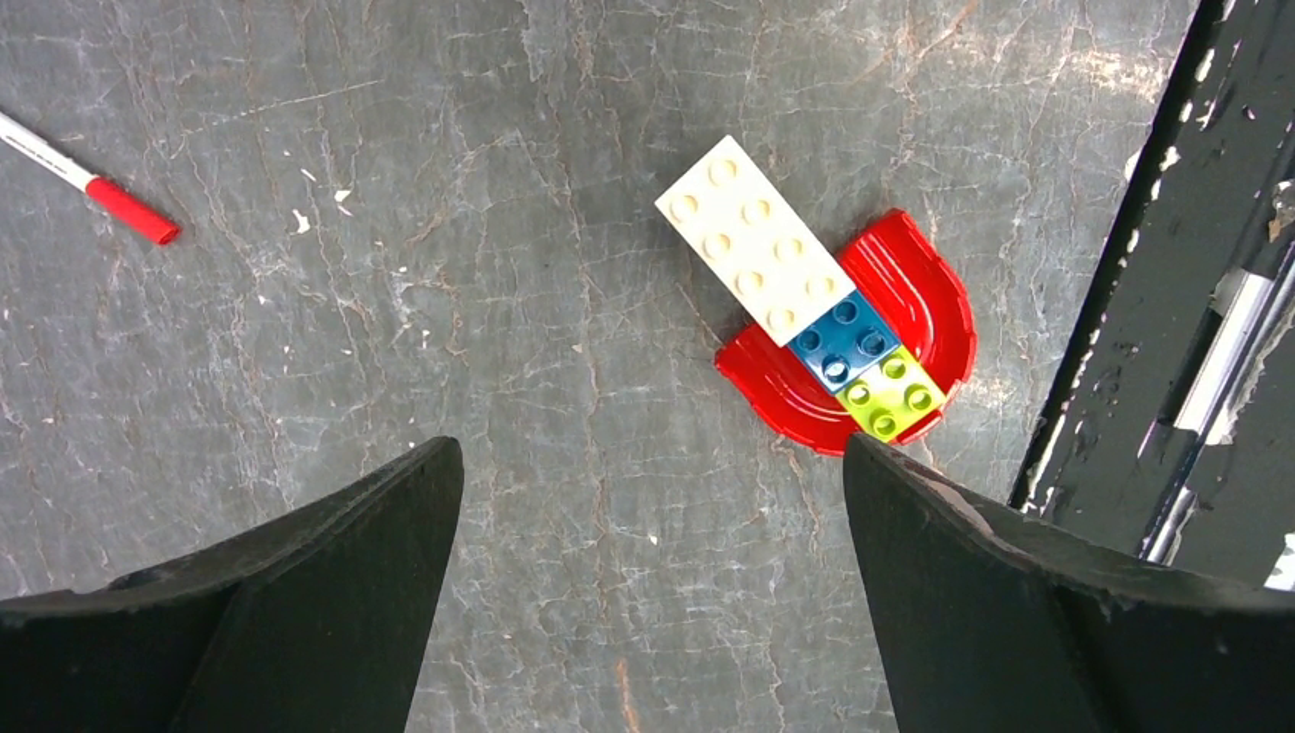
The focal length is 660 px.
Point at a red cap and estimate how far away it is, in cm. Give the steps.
Pixel: (115, 199)
Edge pixels: (90, 184), (173, 239)
Size in the image = √((173 - 90)² + (239 - 184)²) = 100 px
True size ≈ 4.4 cm
Distance from the camera = focal length × true size / size in the image = 660 × 4.4 / 100 = 29.0 cm
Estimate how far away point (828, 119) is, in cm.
26.8
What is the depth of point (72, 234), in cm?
32.1
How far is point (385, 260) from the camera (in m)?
0.308
